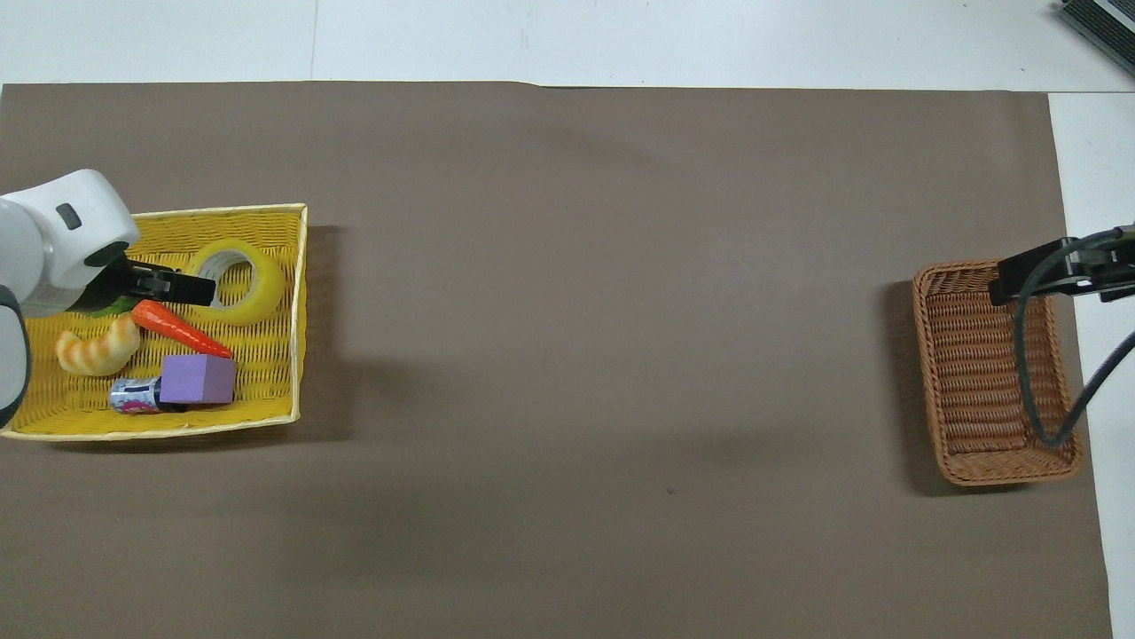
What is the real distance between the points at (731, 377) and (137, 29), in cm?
105.3
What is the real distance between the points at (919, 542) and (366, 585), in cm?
76.5
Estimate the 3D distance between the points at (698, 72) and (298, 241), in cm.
64.7
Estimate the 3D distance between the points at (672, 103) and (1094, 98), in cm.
65.4
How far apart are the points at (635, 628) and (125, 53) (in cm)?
114.3
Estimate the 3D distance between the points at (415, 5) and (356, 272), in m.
0.43
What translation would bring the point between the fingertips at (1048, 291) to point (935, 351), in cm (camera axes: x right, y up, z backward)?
10.9, -6.8, -33.5
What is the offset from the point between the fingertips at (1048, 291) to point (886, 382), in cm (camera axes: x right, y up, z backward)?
6.0, -11.3, -37.1
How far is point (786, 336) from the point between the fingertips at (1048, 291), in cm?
39.5
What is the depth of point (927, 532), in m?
0.85
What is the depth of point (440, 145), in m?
0.92
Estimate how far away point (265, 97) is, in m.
0.93
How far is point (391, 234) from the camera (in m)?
0.90
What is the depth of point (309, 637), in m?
0.81
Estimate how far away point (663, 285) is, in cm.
89.1
